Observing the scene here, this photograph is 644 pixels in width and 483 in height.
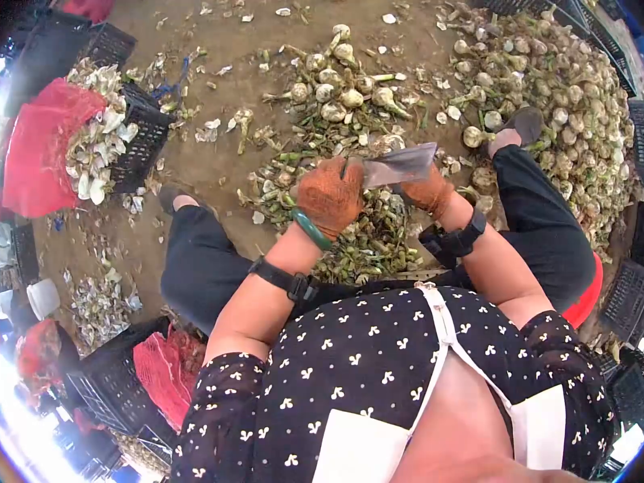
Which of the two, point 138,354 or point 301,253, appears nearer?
point 301,253

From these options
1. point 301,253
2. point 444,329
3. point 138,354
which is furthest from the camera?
point 138,354

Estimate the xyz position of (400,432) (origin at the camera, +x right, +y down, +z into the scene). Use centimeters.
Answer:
(4.6, 11.4, 10.9)

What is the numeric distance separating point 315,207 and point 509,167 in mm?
423

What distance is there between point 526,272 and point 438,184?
0.17 metres

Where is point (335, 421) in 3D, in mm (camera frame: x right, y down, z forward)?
(8, 112, 124)

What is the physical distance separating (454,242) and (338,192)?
16.9cm

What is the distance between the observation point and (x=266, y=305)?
0.952 feet

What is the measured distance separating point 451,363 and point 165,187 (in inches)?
32.58

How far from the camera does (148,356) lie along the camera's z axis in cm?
39.6

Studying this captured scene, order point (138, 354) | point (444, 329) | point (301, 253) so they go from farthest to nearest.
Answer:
point (138, 354) → point (301, 253) → point (444, 329)

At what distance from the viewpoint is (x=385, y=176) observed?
0.895 ft

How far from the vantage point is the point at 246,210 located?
63.5 centimetres

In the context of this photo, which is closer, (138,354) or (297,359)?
(297,359)

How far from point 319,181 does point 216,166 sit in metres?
0.47

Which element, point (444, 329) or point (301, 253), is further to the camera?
point (301, 253)

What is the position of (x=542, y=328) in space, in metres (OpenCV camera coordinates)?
(0.219, 0.087, 0.160)

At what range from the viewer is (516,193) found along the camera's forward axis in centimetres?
37.5

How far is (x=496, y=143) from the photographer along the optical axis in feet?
1.46

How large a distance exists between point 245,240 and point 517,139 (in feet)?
2.54

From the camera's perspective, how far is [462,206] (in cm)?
27.5

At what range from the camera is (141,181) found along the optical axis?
25.69 inches

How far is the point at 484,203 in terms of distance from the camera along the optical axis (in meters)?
0.53
